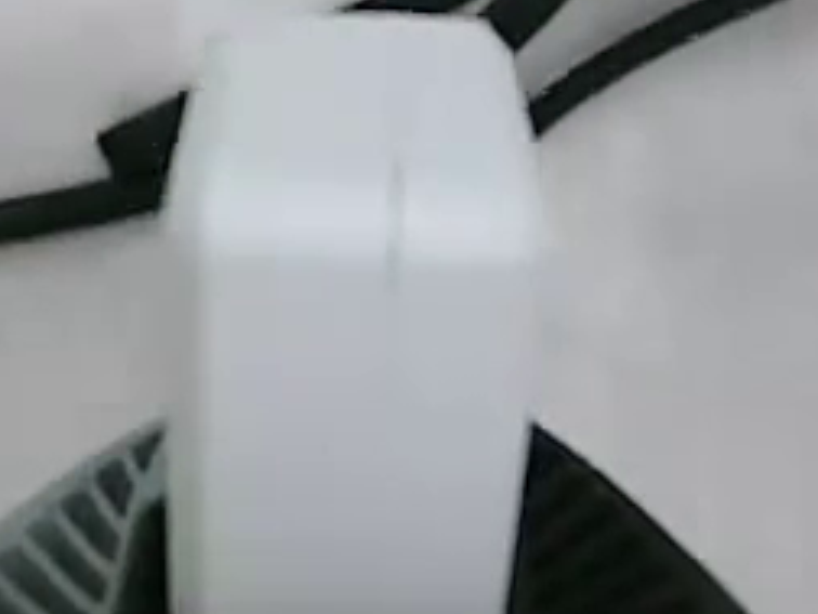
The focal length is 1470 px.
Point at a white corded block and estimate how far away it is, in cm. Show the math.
Pixel: (352, 219)
Endpoints: (173, 412), (527, 412)
Span in pixels = 527 - 173 = 354 px
Physical span: about 2.2 cm
Depth = focal length * physical span / span in pixels = 1470 * 2.2 / 354 = 9.1 cm
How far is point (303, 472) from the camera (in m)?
0.095
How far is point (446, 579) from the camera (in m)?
0.099
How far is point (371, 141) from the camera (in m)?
0.094
